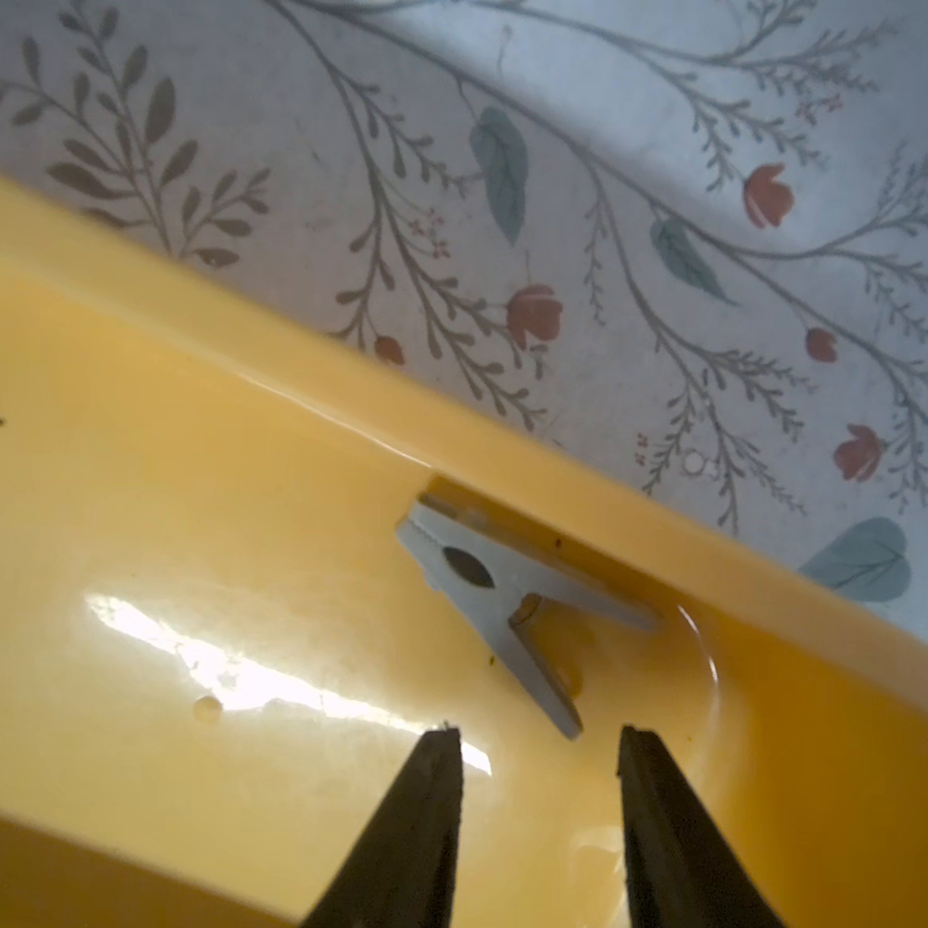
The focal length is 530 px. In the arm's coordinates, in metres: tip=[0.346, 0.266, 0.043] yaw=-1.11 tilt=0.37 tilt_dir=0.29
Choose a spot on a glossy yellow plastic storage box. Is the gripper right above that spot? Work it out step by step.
Glossy yellow plastic storage box: pixel (131, 655)
Where the gripper would land: (535, 705)
Gap right in the image: about -0.086 m
Gap up in the image: about 0.010 m
Image right, in the arm's axes = (cos(yaw), sin(yaw)) = (cos(-1.11), sin(-1.11)) = (0.445, -0.896)
Image up, in the arm's axes = (-sin(yaw), cos(yaw)) = (0.896, 0.445)
Move = gap right * image right + gap up * image up = -0.086 * (0.445, -0.896) + 0.010 * (0.896, 0.445) = (-0.029, 0.082) m
Target = tip + move = (0.346, 0.266) + (-0.029, 0.082) = (0.317, 0.348) m
Distance to move = sqrt((-0.029)^2 + 0.082^2) = 0.087 m
Lined up (within 0.02 m)? 0.087 >= 0.02, so no
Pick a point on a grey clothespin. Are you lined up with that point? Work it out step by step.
Grey clothespin: pixel (494, 579)
Where the gripper would land: (535, 705)
Gap right in the image: about -0.009 m
Gap up in the image: about 0.027 m
Image right, in the arm's axes = (cos(yaw), sin(yaw)) = (cos(-1.11), sin(-1.11)) = (0.445, -0.896)
Image up, in the arm's axes = (-sin(yaw), cos(yaw)) = (0.896, 0.445)
Move = gap right * image right + gap up * image up = -0.009 * (0.445, -0.896) + 0.027 * (0.896, 0.445) = (0.020, 0.020) m
Target = tip + move = (0.346, 0.266) + (0.020, 0.020) = (0.366, 0.286) m
Distance to move = sqrt(0.020^2 + 0.020^2) = 0.028 m
Lined up (within 0.02 m)? 0.028 >= 0.02, so no
